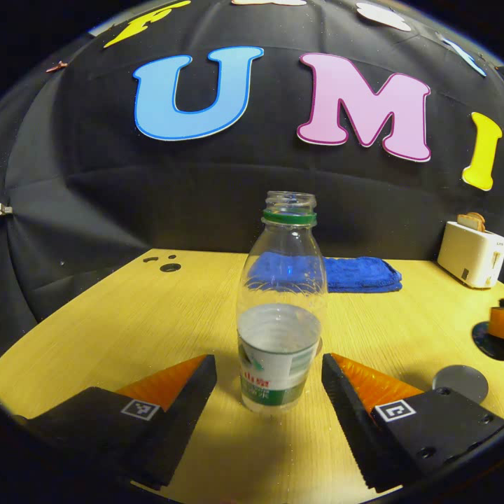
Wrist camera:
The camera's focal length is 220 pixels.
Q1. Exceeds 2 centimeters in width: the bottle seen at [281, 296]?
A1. Yes.

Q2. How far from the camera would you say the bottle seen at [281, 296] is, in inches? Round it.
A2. 5

